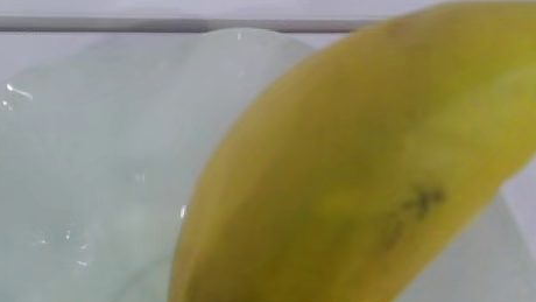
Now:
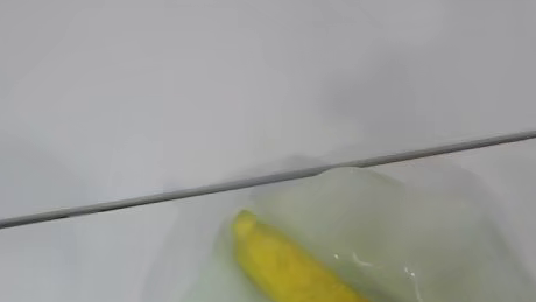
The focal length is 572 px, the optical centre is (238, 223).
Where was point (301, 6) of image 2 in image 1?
out of view
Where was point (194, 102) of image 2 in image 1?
out of view
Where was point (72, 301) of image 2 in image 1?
out of view
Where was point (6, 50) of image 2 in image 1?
out of view
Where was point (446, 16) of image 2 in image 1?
out of view
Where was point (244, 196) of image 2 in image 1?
[58, 48]
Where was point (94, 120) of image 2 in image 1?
out of view
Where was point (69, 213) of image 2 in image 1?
out of view
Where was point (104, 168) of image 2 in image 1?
out of view
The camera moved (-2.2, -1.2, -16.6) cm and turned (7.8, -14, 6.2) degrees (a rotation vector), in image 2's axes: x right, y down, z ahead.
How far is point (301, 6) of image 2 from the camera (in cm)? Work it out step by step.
In image 1: out of view, so can't triangulate
Depth ≈ 44.7 cm
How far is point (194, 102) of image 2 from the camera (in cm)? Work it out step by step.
In image 1: out of view, so can't triangulate
Depth ≈ 42.9 cm
